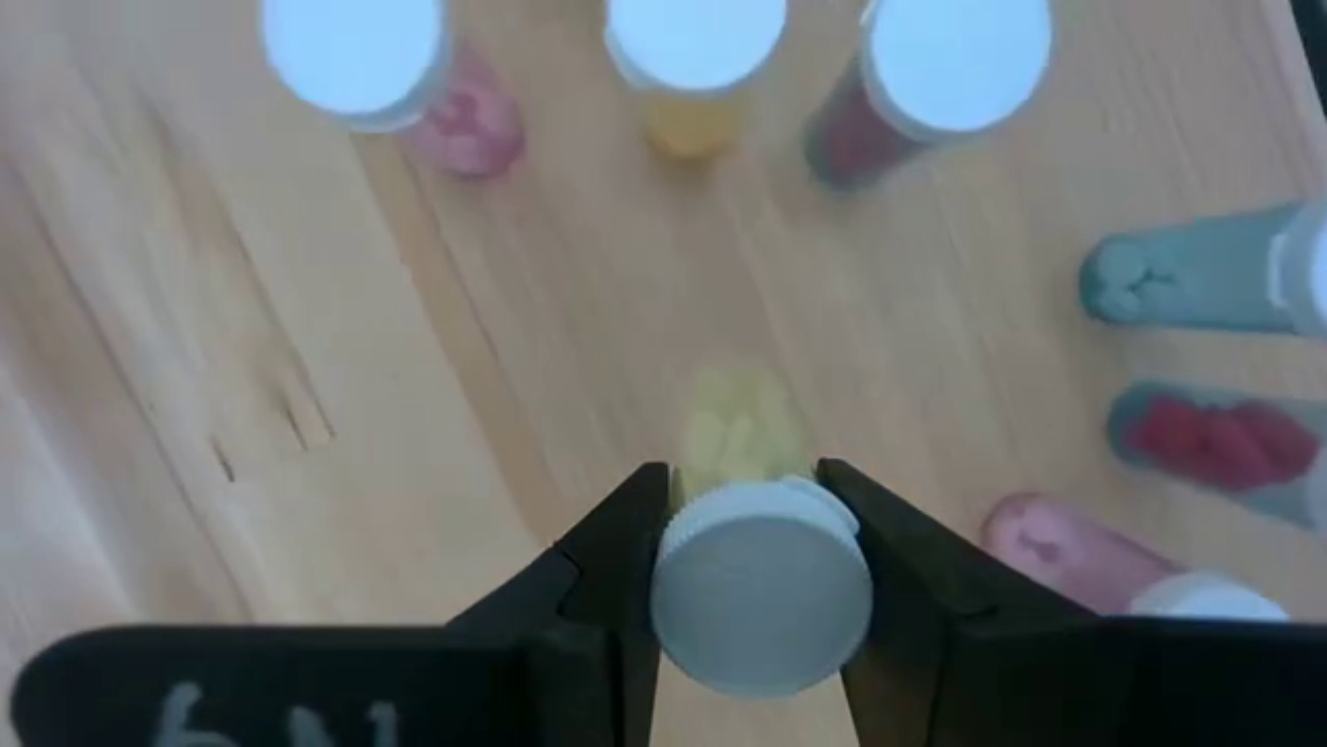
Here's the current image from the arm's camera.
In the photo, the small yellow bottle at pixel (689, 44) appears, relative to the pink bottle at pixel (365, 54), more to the right.
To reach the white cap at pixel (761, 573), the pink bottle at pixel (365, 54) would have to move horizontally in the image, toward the right.
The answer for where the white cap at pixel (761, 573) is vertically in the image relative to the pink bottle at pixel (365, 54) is down.
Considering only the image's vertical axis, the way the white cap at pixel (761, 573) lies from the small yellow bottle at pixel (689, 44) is down.
